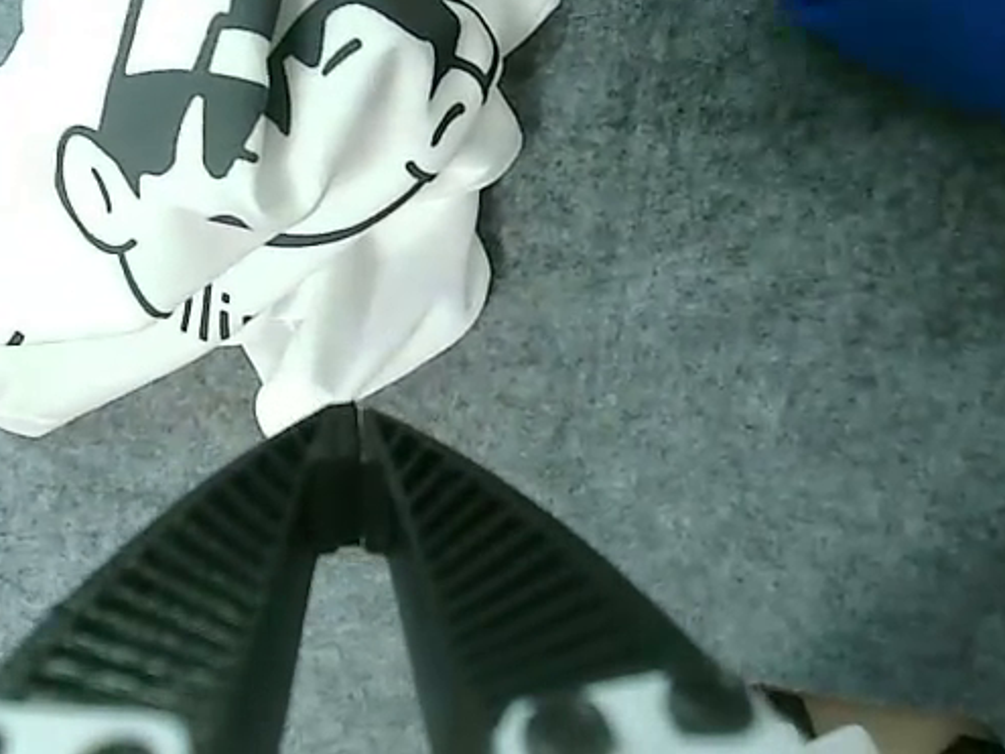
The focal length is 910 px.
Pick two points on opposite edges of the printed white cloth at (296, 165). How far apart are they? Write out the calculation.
Real span ~ 12.6 cm
Endpoints: (23, 5), (487, 278)
Span in pixels = sqrt((487 - 23)**2 + (278 - 5)**2) = 538 px
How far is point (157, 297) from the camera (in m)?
0.200
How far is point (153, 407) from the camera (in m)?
0.276
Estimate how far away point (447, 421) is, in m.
0.259
